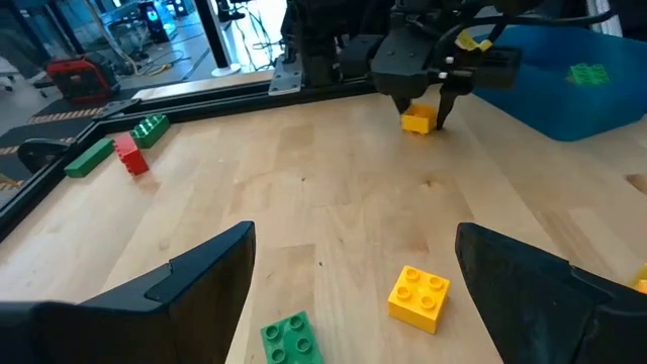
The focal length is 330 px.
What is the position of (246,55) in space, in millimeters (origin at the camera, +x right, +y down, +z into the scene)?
(-833, -1357, 3405)

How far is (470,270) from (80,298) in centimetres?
31.9

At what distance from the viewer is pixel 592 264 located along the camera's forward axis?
0.232 metres

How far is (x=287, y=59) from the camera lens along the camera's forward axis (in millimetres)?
586

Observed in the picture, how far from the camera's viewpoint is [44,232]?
35.5cm

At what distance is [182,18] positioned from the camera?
4.769 meters

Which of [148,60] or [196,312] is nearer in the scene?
[196,312]

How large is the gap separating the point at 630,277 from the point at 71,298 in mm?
432

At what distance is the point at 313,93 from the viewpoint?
1.633 feet

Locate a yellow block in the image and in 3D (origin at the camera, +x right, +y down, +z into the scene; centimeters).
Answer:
[417, 296], at (5.9, 7.3, 21.3)

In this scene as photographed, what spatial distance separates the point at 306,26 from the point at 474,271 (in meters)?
0.421

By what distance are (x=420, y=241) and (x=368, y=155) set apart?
135 millimetres

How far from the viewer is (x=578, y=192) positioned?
285 millimetres

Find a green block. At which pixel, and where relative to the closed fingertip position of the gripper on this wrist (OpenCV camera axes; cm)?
(291, 339), offset (-3.2, 7.7, 9.4)

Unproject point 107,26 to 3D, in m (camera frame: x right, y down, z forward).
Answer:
(-2.447, -1.774, 3.627)

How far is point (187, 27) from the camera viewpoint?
493.6 centimetres

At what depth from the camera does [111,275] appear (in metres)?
0.292

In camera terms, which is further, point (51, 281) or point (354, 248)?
point (51, 281)

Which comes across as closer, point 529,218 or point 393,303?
point 393,303
